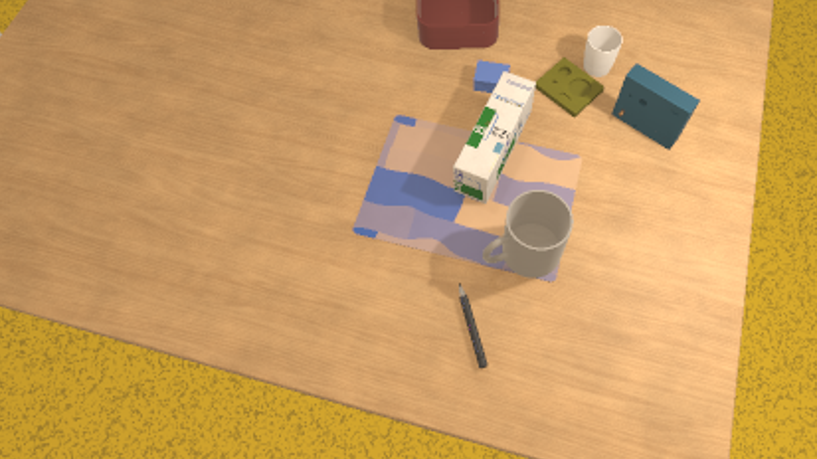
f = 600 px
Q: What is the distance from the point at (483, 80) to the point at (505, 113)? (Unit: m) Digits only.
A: 0.116
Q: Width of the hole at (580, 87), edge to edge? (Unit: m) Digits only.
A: 0.037
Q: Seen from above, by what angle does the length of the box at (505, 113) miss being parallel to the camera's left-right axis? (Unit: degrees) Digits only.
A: 64
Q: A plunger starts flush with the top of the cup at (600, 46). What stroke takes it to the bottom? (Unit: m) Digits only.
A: 0.062
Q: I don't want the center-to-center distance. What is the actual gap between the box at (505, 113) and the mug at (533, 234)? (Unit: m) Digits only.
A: 0.055
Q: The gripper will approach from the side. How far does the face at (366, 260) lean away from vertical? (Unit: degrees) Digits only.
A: 90
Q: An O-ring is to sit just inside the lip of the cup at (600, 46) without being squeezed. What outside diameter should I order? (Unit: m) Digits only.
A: 0.052
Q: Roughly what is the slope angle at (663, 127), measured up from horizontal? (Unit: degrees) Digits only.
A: 90
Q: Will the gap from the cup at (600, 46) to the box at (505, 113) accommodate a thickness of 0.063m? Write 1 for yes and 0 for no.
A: 1
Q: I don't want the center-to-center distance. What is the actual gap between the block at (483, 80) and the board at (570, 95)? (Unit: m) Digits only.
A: 0.044
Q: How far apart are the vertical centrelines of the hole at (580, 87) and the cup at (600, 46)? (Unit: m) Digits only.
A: 0.063
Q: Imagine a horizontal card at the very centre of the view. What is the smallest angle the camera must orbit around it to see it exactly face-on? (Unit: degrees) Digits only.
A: 25
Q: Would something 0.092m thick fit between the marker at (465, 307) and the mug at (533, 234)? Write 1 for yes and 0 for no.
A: 0
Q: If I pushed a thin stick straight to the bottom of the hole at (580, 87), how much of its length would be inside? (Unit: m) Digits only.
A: 0.005
